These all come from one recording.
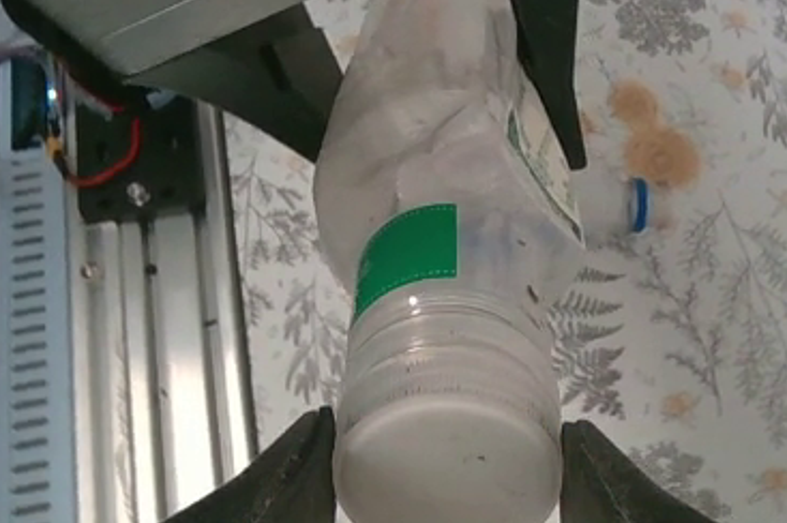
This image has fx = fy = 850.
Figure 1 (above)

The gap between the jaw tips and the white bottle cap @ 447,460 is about 0.009 m.
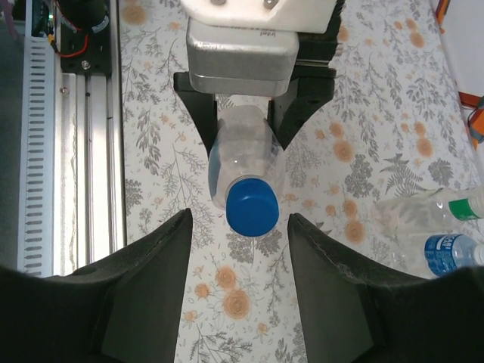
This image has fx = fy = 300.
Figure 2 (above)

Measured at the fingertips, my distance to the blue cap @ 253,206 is 0.017 m.
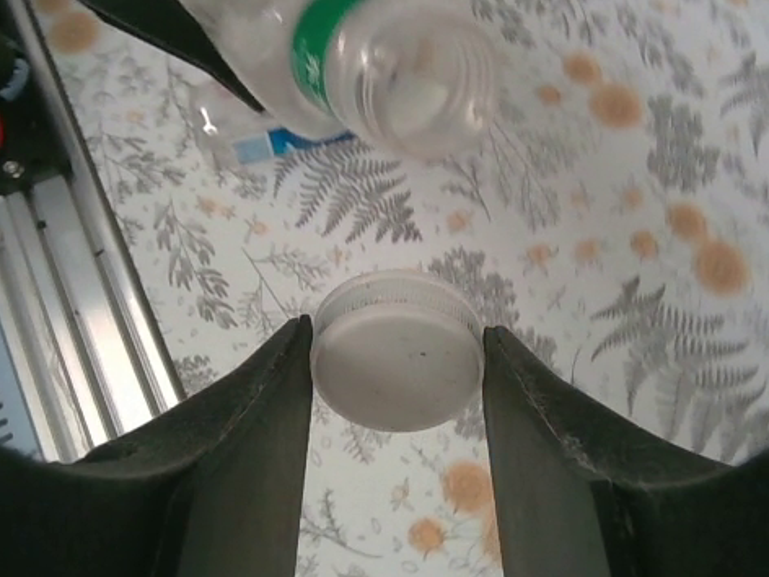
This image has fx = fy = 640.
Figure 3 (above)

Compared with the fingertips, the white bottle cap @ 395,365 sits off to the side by 0.001 m left.
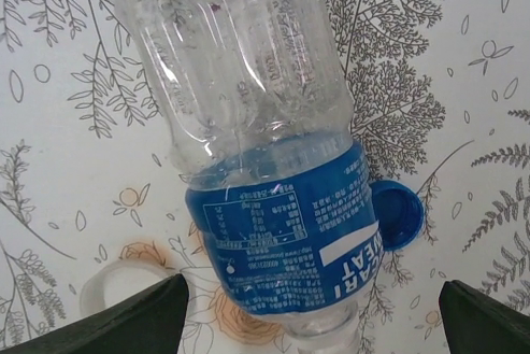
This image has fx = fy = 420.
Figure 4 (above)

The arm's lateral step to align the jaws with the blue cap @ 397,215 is 0.038 m right.
